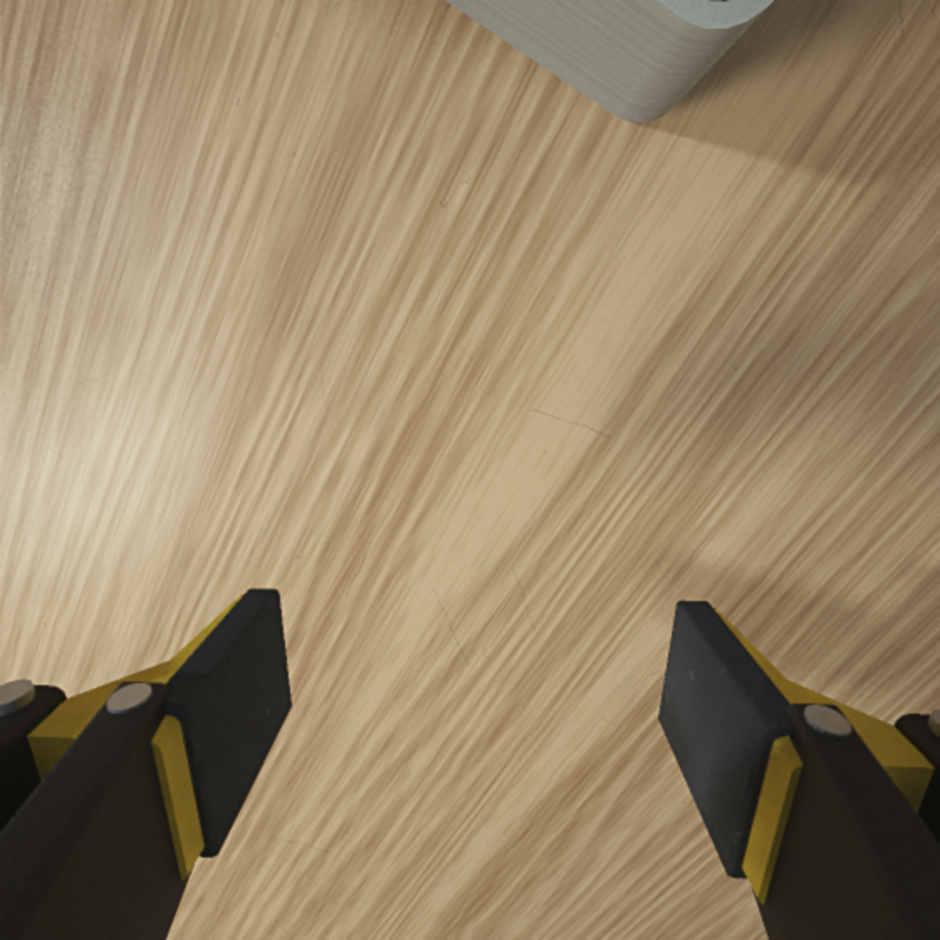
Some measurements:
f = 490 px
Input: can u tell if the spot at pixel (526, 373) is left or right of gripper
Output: Relative to the gripper, the spot at pixel (526, 373) is on the right.
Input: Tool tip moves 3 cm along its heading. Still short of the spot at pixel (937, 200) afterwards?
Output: yes
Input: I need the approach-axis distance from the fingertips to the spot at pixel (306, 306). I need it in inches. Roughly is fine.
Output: For the fingertips to be even with the spot at pixel (306, 306), the arm must advance 3 in.
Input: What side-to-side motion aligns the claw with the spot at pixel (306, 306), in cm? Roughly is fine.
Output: The side offset from the fingertips to the spot at pixel (306, 306) works out to 5 cm to the left.
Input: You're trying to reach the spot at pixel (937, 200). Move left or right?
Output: Measured against the claw, the spot at pixel (937, 200) lies right.
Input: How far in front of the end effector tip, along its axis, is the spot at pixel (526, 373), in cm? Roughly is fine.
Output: The approach-axis offset between the TCP and the spot at pixel (526, 373) is 8 cm.
